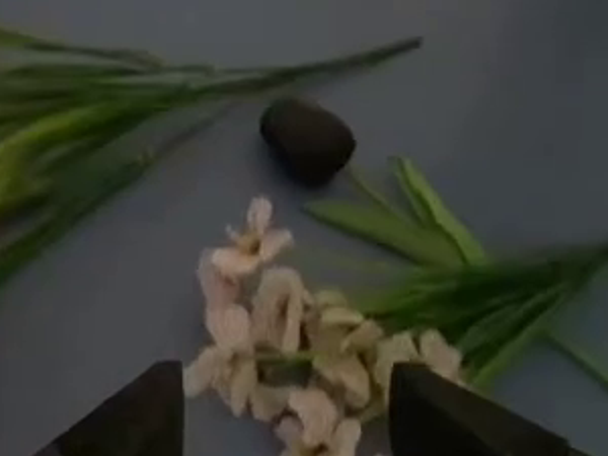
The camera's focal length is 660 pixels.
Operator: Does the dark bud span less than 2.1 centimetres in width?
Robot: No
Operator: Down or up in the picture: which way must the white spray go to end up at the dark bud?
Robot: Up
